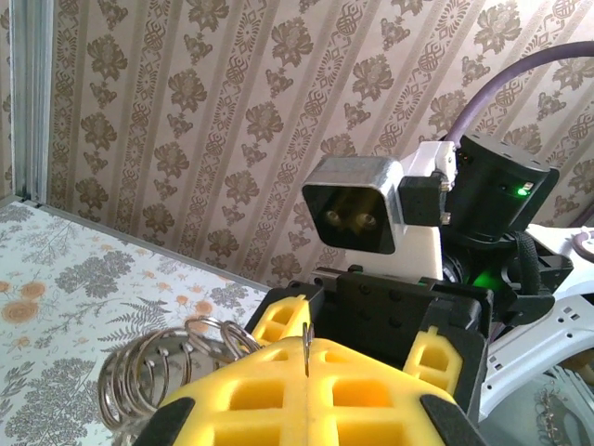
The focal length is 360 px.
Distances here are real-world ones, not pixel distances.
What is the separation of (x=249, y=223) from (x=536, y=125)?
541 millimetres

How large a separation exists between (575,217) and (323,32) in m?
0.570

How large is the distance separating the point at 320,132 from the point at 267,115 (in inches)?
3.79

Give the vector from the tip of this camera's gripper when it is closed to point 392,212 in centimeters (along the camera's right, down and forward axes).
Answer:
(3.7, -3.9, 5.9)

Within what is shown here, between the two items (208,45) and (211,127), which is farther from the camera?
(211,127)

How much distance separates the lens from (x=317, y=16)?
54.9 cm

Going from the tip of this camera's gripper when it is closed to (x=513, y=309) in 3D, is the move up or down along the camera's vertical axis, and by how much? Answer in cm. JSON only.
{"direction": "down", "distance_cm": 2.5}

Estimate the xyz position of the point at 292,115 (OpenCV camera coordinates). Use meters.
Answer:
(-0.013, -0.186, 0.623)

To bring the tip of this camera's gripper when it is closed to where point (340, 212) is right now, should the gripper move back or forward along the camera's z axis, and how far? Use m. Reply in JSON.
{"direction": "forward", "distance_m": 0.071}

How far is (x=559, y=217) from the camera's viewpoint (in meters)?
0.673

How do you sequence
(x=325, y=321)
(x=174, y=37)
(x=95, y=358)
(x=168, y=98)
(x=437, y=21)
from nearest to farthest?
(x=325, y=321) → (x=95, y=358) → (x=437, y=21) → (x=174, y=37) → (x=168, y=98)

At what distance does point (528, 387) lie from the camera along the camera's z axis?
0.766 metres

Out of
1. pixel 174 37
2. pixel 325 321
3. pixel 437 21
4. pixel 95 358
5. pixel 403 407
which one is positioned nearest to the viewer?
pixel 403 407

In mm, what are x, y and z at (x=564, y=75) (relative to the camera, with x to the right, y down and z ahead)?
(415, -232, 561)

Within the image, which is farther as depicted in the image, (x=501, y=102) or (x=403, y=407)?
(x=501, y=102)

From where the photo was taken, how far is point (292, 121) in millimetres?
628

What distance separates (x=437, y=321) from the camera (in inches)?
5.92

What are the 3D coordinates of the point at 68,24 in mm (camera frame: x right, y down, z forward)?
(-378, -324, 583)

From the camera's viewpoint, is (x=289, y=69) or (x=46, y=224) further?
(x=46, y=224)

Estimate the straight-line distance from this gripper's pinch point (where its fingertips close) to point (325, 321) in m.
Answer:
0.109

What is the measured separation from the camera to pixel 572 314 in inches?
16.26

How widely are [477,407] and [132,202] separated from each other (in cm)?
73.5

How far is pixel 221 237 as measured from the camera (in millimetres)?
753

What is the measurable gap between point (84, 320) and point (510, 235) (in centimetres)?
54.8

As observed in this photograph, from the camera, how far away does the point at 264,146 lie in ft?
2.142

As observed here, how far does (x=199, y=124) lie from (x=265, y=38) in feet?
0.615

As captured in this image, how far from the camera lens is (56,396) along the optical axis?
424mm
